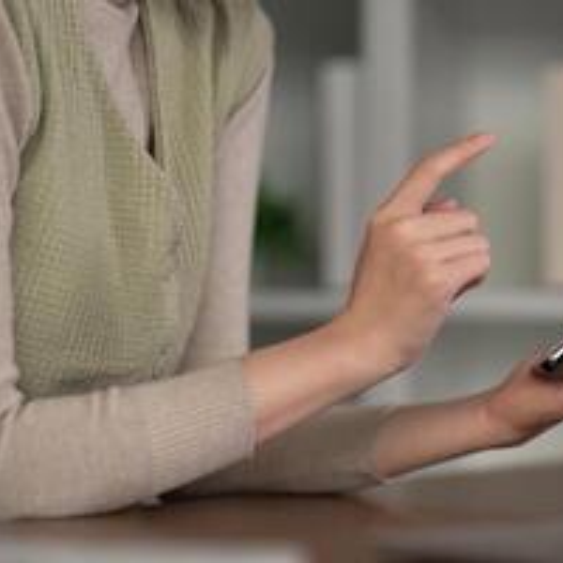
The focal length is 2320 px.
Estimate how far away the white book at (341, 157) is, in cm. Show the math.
Opposite edges: (338, 57), (338, 286)
Physical size ≈ 29.0 cm
Apparent size = 286 − 57 = 229 px
Distance = focal length × physical size / apparent size = 2320 × 29.0 / 229 = 293.8 cm
